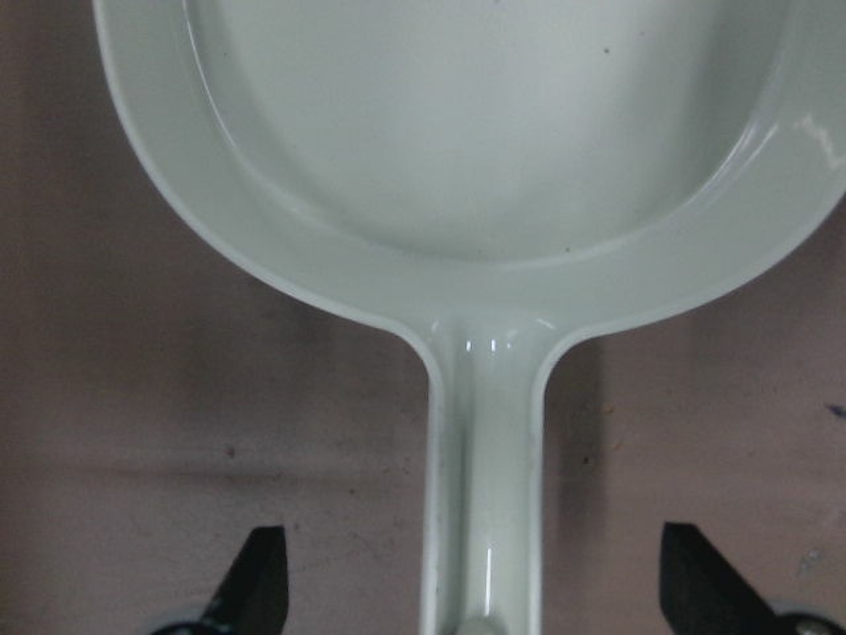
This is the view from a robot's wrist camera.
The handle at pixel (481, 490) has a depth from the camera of 16.3 centimetres.
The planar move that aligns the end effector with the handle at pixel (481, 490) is 0.3 centimetres right and 1.2 centimetres up.
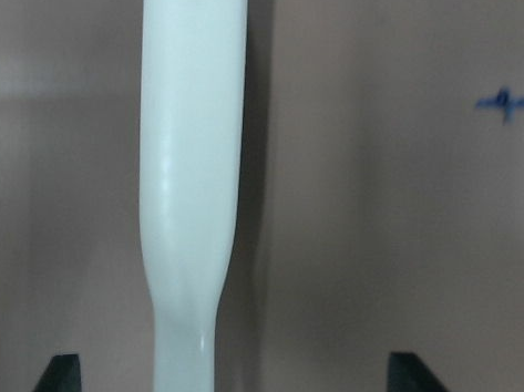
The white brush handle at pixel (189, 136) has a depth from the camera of 18.1 centimetres.
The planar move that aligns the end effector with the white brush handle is 1.6 centimetres left and 7.0 centimetres up.
